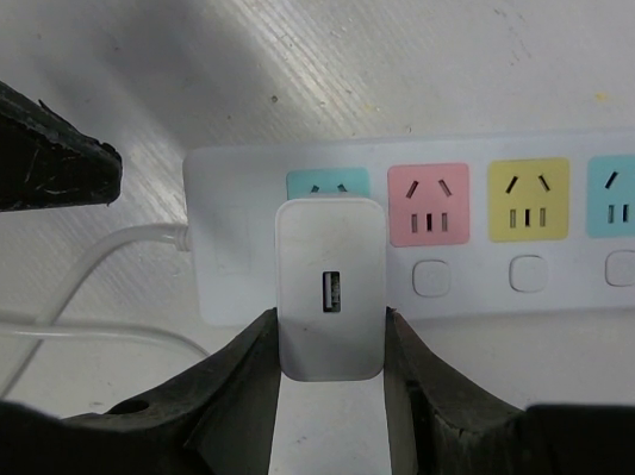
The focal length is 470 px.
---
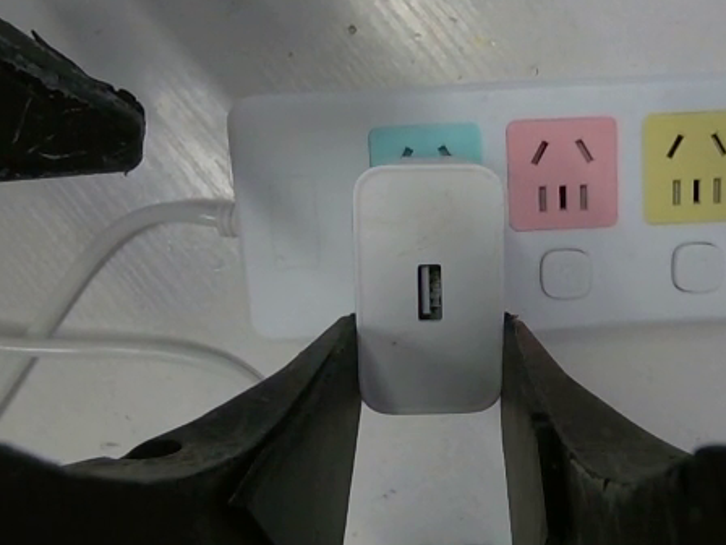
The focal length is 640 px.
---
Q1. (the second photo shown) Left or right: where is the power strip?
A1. Right.

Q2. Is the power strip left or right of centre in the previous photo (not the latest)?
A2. Right.

